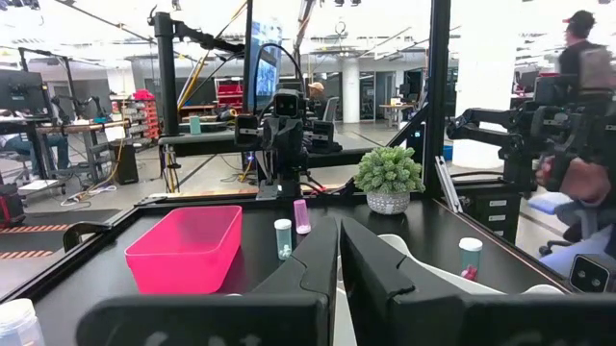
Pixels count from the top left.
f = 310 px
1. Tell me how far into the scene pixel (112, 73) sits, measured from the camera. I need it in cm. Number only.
387.3
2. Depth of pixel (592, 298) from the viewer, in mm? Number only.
35
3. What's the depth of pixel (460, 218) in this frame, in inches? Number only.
22.7
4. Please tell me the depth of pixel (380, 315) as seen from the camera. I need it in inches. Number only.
2.5
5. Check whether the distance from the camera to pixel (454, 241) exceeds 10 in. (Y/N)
Y
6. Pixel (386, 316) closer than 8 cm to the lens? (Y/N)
Y
